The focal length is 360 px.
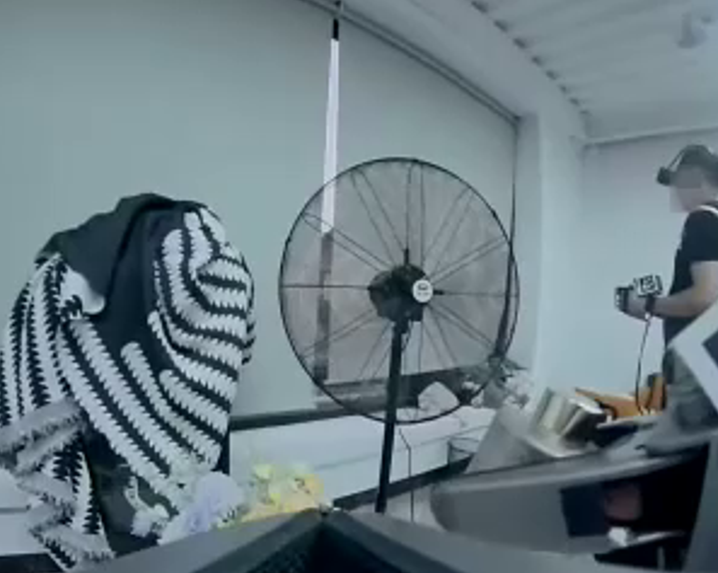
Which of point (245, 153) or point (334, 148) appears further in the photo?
point (334, 148)

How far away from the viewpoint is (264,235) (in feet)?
4.928

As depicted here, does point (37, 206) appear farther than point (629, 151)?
No

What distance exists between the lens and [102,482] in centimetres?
58.2

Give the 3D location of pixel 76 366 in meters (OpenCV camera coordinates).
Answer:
(-0.540, 0.142, 0.564)

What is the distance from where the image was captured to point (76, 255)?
61.6cm

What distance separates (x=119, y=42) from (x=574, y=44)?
8.961ft

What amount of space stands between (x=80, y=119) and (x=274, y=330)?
1123mm

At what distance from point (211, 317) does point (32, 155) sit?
982mm

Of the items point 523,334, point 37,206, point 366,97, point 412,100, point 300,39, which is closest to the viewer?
point 37,206

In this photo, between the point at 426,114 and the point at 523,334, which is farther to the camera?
the point at 523,334

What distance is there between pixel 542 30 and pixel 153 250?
2.755m

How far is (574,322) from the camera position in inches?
115.81

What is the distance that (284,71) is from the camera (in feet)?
5.136

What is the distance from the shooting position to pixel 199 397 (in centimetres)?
66.9

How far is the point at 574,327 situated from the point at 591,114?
194.1 cm

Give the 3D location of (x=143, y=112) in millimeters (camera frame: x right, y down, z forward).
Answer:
(-786, -686, 1194)

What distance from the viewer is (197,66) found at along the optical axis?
1317 mm

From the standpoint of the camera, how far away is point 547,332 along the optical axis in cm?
264.3

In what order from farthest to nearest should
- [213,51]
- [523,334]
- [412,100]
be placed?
[523,334] → [412,100] → [213,51]

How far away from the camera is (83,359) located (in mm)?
579

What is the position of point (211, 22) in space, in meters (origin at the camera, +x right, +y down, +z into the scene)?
(-0.592, -1.163, 1.349)

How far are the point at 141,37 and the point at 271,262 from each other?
3.530 ft
